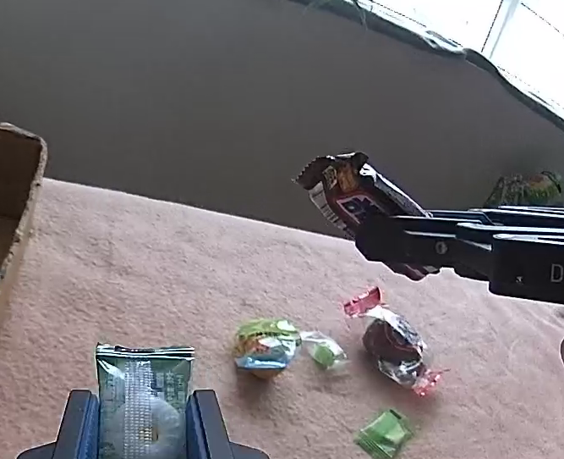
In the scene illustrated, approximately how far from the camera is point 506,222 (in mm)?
223

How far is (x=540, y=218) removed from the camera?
216 mm

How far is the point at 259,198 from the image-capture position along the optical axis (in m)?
0.941

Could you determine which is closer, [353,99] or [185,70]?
[185,70]

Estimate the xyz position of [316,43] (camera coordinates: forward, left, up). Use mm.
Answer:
(813, -68, 299)

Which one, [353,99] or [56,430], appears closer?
[56,430]

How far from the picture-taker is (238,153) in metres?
0.880

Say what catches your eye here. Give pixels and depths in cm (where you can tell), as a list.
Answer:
- green candy (386,435): 28.9 cm
- yellow-green candy (267,346): 28.7 cm
- bar (356,200): 21.8 cm
- green-wrapped ring candy (145,429)

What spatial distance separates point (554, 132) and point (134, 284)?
1081 mm

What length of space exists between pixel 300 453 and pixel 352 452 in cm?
3.4

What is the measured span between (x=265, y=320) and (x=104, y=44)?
0.578m

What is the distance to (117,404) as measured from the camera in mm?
107

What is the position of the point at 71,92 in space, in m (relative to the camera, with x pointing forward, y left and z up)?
(0.740, 0.316, 0.218)

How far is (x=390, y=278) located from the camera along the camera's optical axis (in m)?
0.458

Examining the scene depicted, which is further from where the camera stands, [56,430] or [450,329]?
[450,329]

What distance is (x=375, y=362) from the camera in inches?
13.56

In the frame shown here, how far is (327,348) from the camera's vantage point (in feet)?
1.065

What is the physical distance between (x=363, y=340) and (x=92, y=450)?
27.9cm
